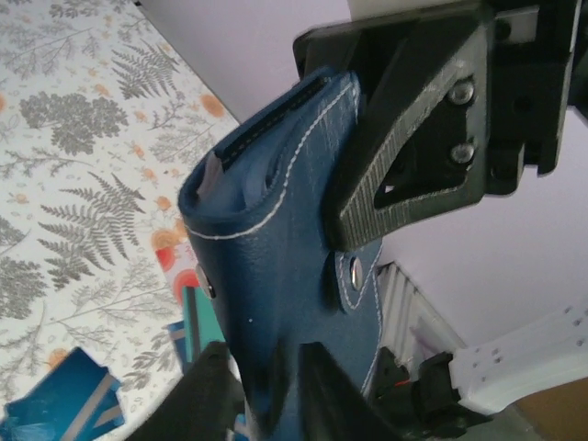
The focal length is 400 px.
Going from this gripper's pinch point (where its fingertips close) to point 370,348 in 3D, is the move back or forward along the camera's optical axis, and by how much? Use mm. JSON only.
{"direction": "forward", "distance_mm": 51}

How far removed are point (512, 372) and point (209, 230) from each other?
0.465 m

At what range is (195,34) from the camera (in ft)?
2.303

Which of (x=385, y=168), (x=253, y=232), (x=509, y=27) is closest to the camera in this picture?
(x=253, y=232)

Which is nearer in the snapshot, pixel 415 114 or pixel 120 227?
pixel 415 114

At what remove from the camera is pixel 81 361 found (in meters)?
0.339

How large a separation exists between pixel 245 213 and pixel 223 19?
2.293 feet

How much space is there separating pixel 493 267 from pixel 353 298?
745mm

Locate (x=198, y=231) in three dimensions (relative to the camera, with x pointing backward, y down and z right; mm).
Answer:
(-75, 2, -18)

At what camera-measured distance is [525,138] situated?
15.0 centimetres

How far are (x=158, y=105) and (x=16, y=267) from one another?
1.033 ft

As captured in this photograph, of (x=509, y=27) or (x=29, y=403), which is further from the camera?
(x=29, y=403)

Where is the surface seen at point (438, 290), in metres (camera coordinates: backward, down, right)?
(-0.837, 0.143, 0.292)

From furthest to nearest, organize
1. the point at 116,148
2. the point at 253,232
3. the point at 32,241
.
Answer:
the point at 116,148 > the point at 32,241 > the point at 253,232

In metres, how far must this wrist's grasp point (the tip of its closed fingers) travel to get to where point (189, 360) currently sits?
0.355

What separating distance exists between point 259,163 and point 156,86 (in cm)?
56.4

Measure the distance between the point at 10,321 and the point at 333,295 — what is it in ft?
1.069

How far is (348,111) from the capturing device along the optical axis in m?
0.107

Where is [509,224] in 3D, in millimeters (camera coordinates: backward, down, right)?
(-717, 7, 369)

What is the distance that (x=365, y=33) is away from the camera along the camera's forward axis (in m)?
0.141

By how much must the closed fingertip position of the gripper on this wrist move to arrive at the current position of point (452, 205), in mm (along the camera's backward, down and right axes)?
(-47, -39, 61)

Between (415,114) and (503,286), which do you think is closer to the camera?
(415,114)

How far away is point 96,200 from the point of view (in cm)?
42.1

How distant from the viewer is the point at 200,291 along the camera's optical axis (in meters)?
0.465

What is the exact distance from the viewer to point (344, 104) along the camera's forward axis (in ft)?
0.343

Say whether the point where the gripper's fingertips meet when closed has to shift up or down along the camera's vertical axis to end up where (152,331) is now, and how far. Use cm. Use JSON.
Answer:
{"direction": "down", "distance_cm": 8.1}

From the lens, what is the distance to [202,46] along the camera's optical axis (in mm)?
709
